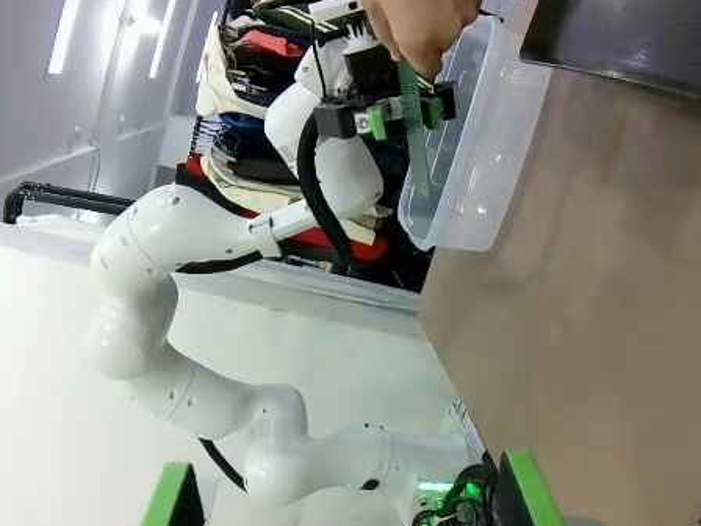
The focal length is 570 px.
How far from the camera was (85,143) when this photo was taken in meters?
3.810

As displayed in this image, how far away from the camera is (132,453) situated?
207.6 cm

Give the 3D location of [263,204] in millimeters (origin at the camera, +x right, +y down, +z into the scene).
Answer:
(-310, -212, 1999)

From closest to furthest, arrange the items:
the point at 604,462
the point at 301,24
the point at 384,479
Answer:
the point at 604,462
the point at 384,479
the point at 301,24

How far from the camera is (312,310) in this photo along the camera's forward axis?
6.609ft

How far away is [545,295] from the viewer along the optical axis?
60.7 centimetres

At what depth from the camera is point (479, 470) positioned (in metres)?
0.883

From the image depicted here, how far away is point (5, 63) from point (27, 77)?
0.985 feet

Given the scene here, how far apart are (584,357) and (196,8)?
21.555 feet

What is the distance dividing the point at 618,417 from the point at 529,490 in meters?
0.373

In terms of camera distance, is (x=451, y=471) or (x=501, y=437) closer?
(x=501, y=437)

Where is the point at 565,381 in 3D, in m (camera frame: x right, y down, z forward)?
(0.215, 0.115, 0.527)

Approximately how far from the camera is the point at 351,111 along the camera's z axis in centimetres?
51.8

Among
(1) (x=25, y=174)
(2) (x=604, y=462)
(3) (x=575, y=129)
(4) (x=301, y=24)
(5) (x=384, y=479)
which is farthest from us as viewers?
(1) (x=25, y=174)

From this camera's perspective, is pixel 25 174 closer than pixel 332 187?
No

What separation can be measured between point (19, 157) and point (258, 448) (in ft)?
8.841

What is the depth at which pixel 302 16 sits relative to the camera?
172.6 cm

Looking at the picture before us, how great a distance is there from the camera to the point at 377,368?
206.3 centimetres

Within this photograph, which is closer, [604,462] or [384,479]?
[604,462]

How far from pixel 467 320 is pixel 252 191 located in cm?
133.1

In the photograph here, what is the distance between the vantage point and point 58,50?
9.419 ft

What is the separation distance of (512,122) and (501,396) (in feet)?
1.136

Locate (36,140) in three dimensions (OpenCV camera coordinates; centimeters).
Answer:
(-185.2, -76.2, 294.9)
